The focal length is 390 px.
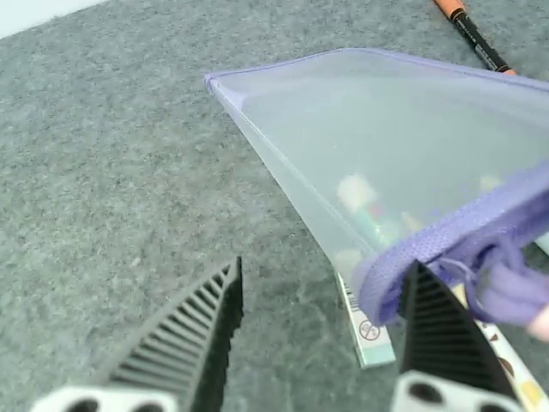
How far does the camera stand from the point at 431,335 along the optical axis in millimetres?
85

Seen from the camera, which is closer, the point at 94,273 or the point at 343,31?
the point at 94,273

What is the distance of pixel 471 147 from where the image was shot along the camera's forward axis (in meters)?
0.240

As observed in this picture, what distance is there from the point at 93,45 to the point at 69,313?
24.8cm

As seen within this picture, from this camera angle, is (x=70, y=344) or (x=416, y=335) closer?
(x=416, y=335)

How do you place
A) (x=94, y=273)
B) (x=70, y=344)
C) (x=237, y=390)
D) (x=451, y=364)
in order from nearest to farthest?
(x=451, y=364) → (x=237, y=390) → (x=70, y=344) → (x=94, y=273)

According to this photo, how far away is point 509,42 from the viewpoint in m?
0.306

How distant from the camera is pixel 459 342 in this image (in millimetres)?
82

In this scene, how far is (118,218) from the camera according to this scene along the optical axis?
0.257 metres

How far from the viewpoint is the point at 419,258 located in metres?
0.117

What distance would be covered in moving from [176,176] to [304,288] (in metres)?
0.120

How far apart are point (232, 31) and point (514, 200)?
29.7 centimetres

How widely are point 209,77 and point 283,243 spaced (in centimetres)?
16.2

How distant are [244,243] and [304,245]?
3.7cm

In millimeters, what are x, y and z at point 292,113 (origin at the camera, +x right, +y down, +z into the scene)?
(14, -68, 284)

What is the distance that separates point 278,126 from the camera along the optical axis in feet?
0.916

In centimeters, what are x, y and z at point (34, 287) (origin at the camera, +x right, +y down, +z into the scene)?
(-14.5, 4.9, 23.7)

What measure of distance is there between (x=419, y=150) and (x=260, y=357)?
154 millimetres

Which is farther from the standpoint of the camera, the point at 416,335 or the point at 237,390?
the point at 237,390

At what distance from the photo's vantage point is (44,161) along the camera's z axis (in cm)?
28.8

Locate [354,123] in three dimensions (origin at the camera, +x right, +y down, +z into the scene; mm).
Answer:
(56, -56, 262)

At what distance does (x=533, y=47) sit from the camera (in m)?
0.300

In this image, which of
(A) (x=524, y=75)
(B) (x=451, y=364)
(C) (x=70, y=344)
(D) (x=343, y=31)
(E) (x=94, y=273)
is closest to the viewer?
(B) (x=451, y=364)
